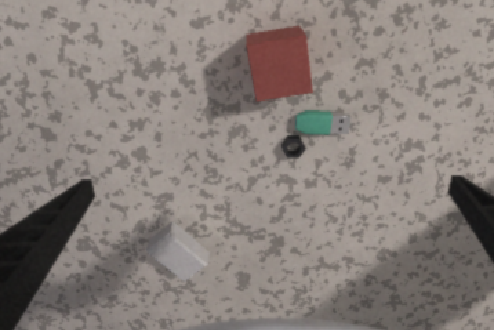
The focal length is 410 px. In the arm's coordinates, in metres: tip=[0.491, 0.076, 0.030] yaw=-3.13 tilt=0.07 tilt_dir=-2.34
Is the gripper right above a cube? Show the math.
Cube: pixel (279, 62)
Where the gripper would land: (262, 87)
Error right in the picture ≈ 0.008 m
Error up in the picture ≈ 0.012 m
Picture right, in the arm's axes = (cos(yaw), sin(yaw)) = (cos(-3.13), sin(-3.13)) = (-1.000, -0.012)
Picture up, in the arm's axes = (-sin(yaw), cos(yaw)) = (0.012, -1.000)
Move = error right × picture right + error up × picture up = 0.008 × (-1.000, -0.012) + 0.012 × (0.012, -1.000) = (-0.008, -0.012) m
Target = tip + move = (0.491, 0.076) + (-0.008, -0.012) = (0.483, 0.064) m
Distance to move = √((-0.008)² + (-0.012)²) = 0.014 m
Lined up (within 0.02 m)? 0.014 < 0.02, so yes
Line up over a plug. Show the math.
Plug: pixel (322, 122)
Where the gripper would land: (262, 87)
Error right in the picture ≈ 0.036 m
Error up in the picture ≈ -0.030 m
Picture right, in the arm's axes = (cos(yaw), sin(yaw)) = (cos(-3.13), sin(-3.13)) = (-1.000, -0.012)
Picture up, in the arm's axes = (-sin(yaw), cos(yaw)) = (0.012, -1.000)
Move = error right × picture right + error up × picture up = 0.036 × (-1.000, -0.012) + (-0.030) × (0.012, -1.000) = (-0.036, 0.030) m
Target = tip + move = (0.491, 0.076) + (-0.036, 0.030) = (0.455, 0.106) m
Distance to move = √((-0.036)² + 0.030²) = 0.047 m
Lined up to begin with (within 0.02 m)? 0.047 ≥ 0.02, so no
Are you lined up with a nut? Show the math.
Nut: pixel (297, 151)
Where the gripper would land: (262, 87)
Error right in the picture ≈ 0.021 m
Error up in the picture ≈ -0.051 m
Picture right, in the arm's axes = (cos(yaw), sin(yaw)) = (cos(-3.13), sin(-3.13)) = (-1.000, -0.012)
Picture up, in the arm's axes = (-sin(yaw), cos(yaw)) = (0.012, -1.000)
Move = error right × picture right + error up × picture up = 0.021 × (-1.000, -0.012) + (-0.051) × (0.012, -1.000) = (-0.022, 0.051) m
Target = tip + move = (0.491, 0.076) + (-0.022, 0.051) = (0.469, 0.127) m
Distance to move = √((-0.022)² + 0.051²) = 0.056 m
Lined up (within 0.02 m)? 0.056 ≥ 0.02, so no
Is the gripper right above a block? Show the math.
Block: pixel (178, 251)
Where the gripper would land: (262, 87)
Error right in the picture ≈ -0.057 m
Error up in the picture ≈ -0.117 m
Picture right, in the arm's axes = (cos(yaw), sin(yaw)) = (cos(-3.13), sin(-3.13)) = (-1.000, -0.012)
Picture up, in the arm's axes = (-sin(yaw), cos(yaw)) = (0.012, -1.000)
Move = error right × picture right + error up × picture up = -0.057 × (-1.000, -0.012) + (-0.117) × (0.012, -1.000) = (0.056, 0.118) m
Target = tip + move = (0.491, 0.076) + (0.056, 0.118) = (0.547, 0.194) m
Distance to move = √(0.056² + 0.118²) = 0.131 m
Lined up (within 0.02 m)? 0.131 ≥ 0.02, so no
